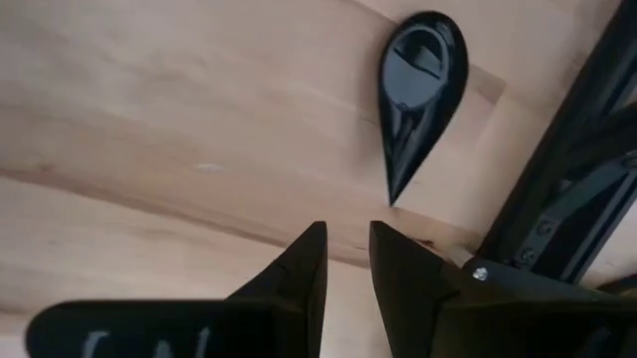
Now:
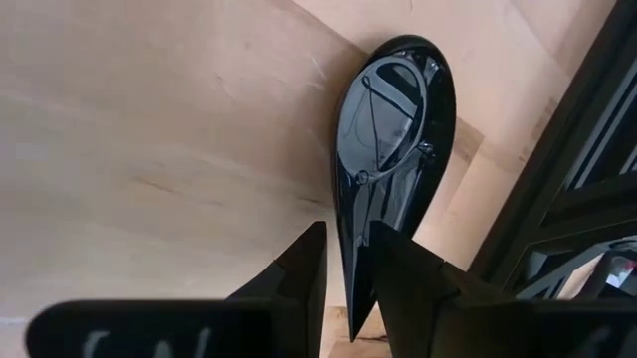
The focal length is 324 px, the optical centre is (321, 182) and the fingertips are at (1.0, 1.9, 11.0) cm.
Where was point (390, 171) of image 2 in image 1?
[422, 103]
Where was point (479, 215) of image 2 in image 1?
[513, 149]
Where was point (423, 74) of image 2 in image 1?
[443, 36]
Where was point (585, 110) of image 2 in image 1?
[611, 57]
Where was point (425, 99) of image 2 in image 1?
[445, 53]
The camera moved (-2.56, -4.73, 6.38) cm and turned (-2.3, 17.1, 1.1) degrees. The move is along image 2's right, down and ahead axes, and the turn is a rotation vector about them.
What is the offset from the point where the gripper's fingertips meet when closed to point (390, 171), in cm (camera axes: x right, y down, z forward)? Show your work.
Match in image 1: (422, 103)
Lens distortion: small
Without the rotation = (422, 103) rotated by (2.3, -17.1, -1.1) degrees = (321, 92)
Shift in y = 92 − 171 = -79 px
Pixels from centre = 92 − 182 = -90 px
Depth = (focal length × move down − pixels from centre × move ahead) ÷ shift = (324 × (-4.73) − (-90) × 6.38) ÷ (-79) = (-1532.52 − (-574.2)) ÷ (-79) = -958.32 ÷ (-79) = 12.1 cm
Right of the camera = (x − centre x) × depth ÷ focal length = (390 − 321) × 12.1 ÷ 324 = 2.6 cm
Down from the camera = (y − centre y) × depth ÷ focal length = (171 − 182) × 12.1 ÷ 324 = -0.4 cm
Offset = (right, down, depth) − fingertips = (2.6, -0.4, 12.1) − (1.0, 1.9, 11.0) = (1.6, -2.3, 1.1) cm
Between the fingers? no
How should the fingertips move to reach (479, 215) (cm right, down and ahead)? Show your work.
Match in image 1: (513, 149)
Lens distortion: small
Without the rotation = (513, 149) rotated by (2.3, -17.1, -1.1) degrees = (399, 138)
Shift in x = 399 − 479 = -80 px
Pixels from centre = 399 − 321 = 78 px
Depth = (focal length × move right − pixels from centre × move ahead) ÷ shift = (324 × (-2.56) − 78 × 6.38) ÷ (-80) = (-829.44 − 497.64) ÷ (-80) = -1327.08 ÷ (-80) = 16.6 cm
Right of the camera = (x − centre x) × depth ÷ focal length = (479 − 321) × 16.6 ÷ 324 = 8.1 cm
Down from the camera = (y − centre y) × depth ÷ focal length = (215 − 182) × 16.6 ÷ 324 = 1.7 cm
Offset = (right, down, depth) − fingertips = (8.1, 1.7, 16.6) − (1.0, 1.9, 11.0) = (7.1, -0.2, 5.6) cm
Between the fingers? no
